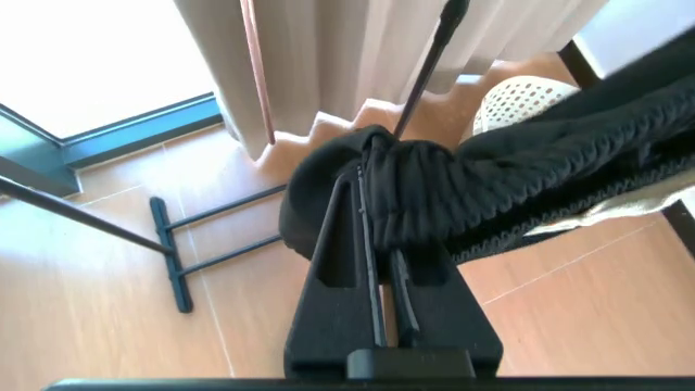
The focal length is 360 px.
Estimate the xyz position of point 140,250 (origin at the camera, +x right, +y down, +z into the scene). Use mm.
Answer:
(-695, 192, 1202)

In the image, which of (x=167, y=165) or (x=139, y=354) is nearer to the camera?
(x=139, y=354)

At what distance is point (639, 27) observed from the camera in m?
1.231

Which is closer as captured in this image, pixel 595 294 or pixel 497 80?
pixel 595 294

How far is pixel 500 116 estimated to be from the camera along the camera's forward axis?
131.6 centimetres

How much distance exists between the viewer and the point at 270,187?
1.293 metres

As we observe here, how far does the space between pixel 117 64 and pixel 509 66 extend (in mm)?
1468

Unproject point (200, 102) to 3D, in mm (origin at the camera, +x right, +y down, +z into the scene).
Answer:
(-528, -333, 1296)

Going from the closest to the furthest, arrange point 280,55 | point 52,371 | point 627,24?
1. point 280,55
2. point 52,371
3. point 627,24

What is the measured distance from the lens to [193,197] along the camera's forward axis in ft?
4.140

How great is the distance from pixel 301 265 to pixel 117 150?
2.515ft

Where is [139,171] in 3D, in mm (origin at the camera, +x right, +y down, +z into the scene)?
(-740, -82, 1274)

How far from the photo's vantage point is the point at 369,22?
859 mm

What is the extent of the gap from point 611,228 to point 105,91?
6.031 ft

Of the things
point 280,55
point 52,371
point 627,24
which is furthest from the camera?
point 627,24

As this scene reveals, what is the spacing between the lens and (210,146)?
1.320 meters

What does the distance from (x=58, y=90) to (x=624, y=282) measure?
1978mm

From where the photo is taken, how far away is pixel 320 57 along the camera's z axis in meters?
1.024

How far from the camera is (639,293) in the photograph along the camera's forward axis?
127.5 cm

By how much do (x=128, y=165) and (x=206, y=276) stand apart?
0.501 m

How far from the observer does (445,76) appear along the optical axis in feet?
4.324

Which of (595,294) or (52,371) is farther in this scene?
(595,294)

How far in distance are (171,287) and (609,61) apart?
1805 millimetres
